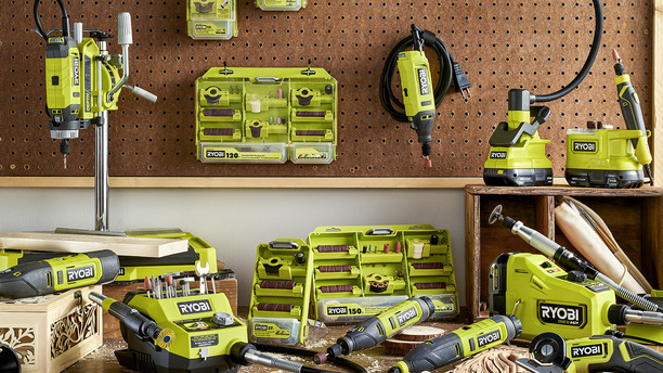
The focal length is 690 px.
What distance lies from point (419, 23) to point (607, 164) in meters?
0.58

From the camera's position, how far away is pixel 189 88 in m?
1.76

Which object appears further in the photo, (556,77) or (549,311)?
(556,77)

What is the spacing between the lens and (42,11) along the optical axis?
68.2 inches

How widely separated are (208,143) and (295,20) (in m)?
0.39

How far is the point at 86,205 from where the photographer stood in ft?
5.89

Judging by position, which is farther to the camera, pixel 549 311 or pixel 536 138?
pixel 536 138

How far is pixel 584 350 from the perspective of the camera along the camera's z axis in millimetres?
1167

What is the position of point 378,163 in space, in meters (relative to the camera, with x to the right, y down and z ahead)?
(0.12, -0.06, 1.79)

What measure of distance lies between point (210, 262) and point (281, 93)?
457 millimetres

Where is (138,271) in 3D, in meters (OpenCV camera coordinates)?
(-0.42, 0.19, 1.50)

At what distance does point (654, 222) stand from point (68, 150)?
4.49ft

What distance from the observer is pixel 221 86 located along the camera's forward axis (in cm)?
172

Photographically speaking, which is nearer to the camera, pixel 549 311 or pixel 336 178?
pixel 549 311

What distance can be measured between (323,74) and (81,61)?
576 millimetres

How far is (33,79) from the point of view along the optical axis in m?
1.74

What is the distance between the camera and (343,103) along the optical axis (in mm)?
1778

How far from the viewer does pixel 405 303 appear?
1.38m

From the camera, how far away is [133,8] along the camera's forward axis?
1.75m

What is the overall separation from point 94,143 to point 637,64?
139 cm

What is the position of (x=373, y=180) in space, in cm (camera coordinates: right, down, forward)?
(11, -2, 178)
